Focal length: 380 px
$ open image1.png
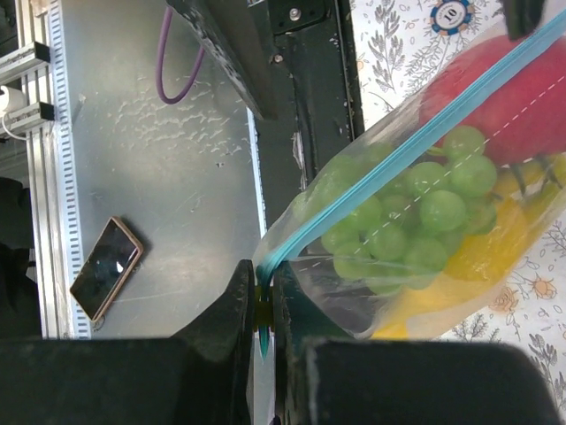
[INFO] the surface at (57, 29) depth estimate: 649 millimeters
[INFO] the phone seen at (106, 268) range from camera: 589 millimeters
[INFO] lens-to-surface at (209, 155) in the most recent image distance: 523 millimeters
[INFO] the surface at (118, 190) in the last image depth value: 593 millimeters
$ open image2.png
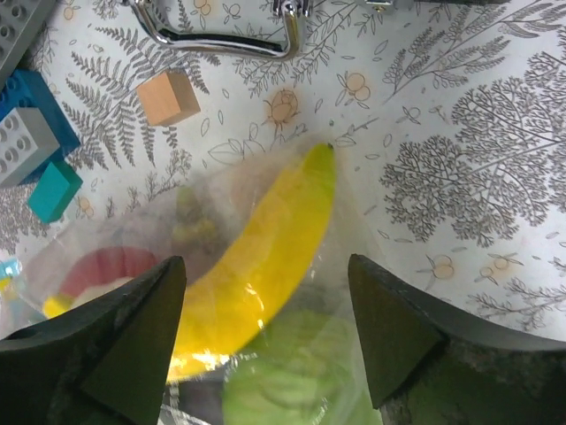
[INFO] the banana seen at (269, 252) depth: 182 millimeters
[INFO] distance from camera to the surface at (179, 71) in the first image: 545 millimeters
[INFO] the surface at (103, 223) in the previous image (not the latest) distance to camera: 605 millimeters
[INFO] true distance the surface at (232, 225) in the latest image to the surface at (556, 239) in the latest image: 186 millimeters
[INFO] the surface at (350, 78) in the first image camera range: 450 millimeters
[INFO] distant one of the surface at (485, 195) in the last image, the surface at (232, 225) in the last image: The surface at (232, 225) in the last image
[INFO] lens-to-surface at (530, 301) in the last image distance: 217 millimeters
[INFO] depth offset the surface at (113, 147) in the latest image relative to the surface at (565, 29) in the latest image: 95 millimeters
